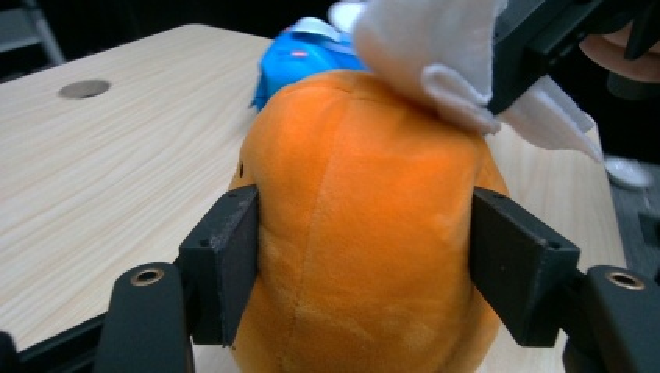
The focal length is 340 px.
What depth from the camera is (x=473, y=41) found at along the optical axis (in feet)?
0.23

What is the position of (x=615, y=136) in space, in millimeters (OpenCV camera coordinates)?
(1091, -191, 1281)

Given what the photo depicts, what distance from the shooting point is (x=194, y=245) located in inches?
2.51

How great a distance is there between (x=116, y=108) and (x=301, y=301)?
0.35m

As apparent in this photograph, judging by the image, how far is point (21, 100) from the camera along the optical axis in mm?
348

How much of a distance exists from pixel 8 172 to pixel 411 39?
1.076 feet

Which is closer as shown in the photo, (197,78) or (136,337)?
(136,337)

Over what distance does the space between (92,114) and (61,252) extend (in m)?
0.18

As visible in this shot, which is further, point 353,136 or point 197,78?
point 197,78

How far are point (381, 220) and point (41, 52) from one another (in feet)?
7.20

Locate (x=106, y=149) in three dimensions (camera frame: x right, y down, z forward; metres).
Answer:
(-0.193, -0.032, 0.291)

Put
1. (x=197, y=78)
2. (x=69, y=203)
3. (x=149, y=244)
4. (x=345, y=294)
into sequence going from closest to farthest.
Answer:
(x=345, y=294)
(x=149, y=244)
(x=69, y=203)
(x=197, y=78)

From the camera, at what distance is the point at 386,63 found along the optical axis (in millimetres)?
88

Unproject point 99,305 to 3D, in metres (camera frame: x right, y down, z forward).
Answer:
(-0.127, 0.065, 0.185)

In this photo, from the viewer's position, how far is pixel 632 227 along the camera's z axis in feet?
3.82

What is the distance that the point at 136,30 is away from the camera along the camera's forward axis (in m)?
1.32

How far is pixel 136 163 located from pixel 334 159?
256 millimetres

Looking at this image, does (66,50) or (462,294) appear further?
(66,50)

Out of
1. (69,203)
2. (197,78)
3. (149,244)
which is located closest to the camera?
(149,244)

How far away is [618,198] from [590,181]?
4.313 ft

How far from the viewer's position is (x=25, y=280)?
0.20m

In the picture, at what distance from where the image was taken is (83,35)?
1.65 metres

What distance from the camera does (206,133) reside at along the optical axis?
315mm
